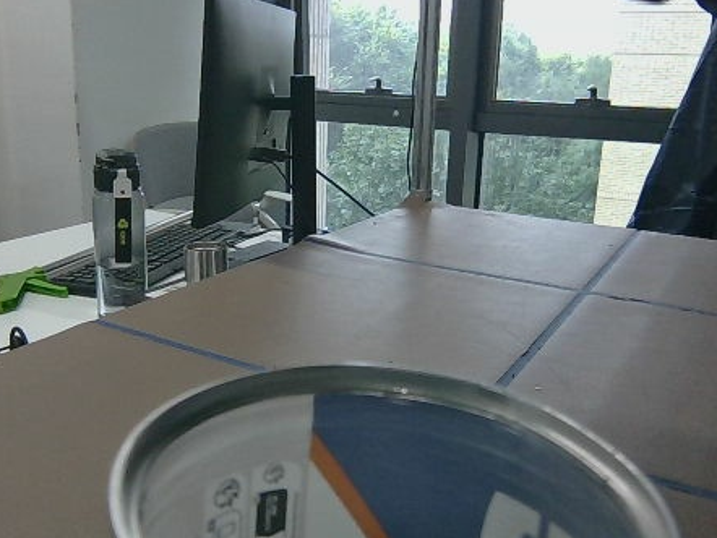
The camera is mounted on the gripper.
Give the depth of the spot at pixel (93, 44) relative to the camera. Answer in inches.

In this image, the depth of the spot at pixel (93, 44) is roughly 88.8 in.

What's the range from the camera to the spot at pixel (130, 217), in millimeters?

The depth of the spot at pixel (130, 217) is 989 mm.

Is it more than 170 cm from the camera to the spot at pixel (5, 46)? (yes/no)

Yes

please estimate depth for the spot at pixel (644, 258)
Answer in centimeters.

The distance from the camera to the spot at pixel (644, 258) is 107.6 cm.

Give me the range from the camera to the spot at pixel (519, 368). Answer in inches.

The range from the camera to the spot at pixel (519, 368) is 26.9 in.

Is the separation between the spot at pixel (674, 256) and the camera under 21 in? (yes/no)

No

